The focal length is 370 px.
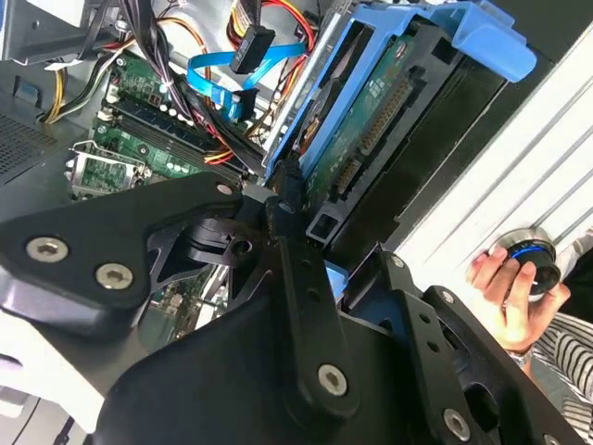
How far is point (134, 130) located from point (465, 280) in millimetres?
425

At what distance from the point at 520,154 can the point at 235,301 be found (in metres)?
0.392

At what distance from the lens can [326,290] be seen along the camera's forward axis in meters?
0.084

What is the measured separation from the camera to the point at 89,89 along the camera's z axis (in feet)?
1.125

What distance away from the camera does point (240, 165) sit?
36.0 cm

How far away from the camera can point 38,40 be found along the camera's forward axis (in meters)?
0.218

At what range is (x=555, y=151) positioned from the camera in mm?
383

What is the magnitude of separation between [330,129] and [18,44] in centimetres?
18.9

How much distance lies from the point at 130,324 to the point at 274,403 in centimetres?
2.9

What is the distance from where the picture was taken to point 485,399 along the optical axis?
0.092 metres

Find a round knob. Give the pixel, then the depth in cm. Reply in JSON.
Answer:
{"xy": [530, 253], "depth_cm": 41.2}

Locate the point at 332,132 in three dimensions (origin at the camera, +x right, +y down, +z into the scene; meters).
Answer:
(0.015, -0.035, 0.146)

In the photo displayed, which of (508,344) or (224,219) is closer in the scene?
(224,219)

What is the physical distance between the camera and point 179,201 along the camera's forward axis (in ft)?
0.310

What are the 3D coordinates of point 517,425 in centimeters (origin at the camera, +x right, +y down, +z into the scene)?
(4.9, 4.5, 8.0)

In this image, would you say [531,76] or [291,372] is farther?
[531,76]

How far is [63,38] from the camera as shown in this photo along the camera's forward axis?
23.9 cm
